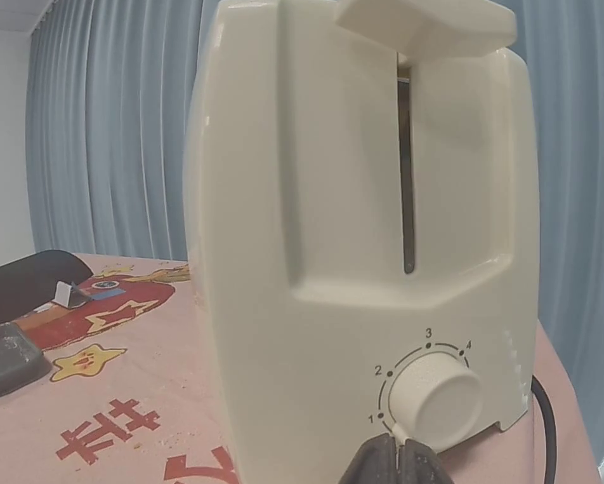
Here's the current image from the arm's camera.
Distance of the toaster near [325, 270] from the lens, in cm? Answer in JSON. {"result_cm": 8.7}
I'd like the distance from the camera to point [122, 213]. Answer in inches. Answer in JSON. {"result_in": 70.4}
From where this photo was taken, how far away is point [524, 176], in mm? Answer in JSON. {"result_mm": 99}
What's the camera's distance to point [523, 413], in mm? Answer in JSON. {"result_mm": 115}
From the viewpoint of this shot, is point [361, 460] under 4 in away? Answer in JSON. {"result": true}
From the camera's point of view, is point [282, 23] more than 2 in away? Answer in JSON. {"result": true}
